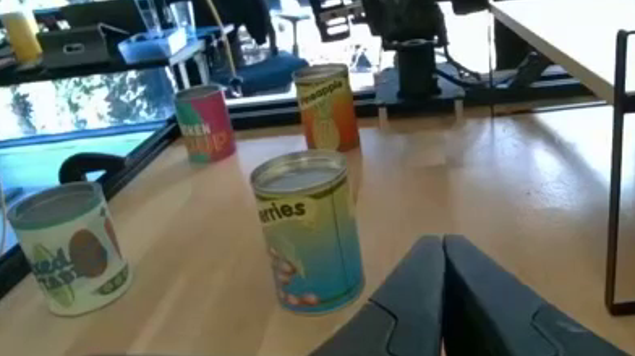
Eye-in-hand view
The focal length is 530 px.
The real-world width of the blue cherry can near column 300, row 183 is close to 62 millimetres.
The real-world width of the red-labelled can near column 203, row 120 is close to 60 millimetres.
The overall length of the red-labelled can near column 203, row 120 works out to 94 millimetres.
The true length of the blue cherry can near column 300, row 183, not its pixel size, is 114 millimetres.
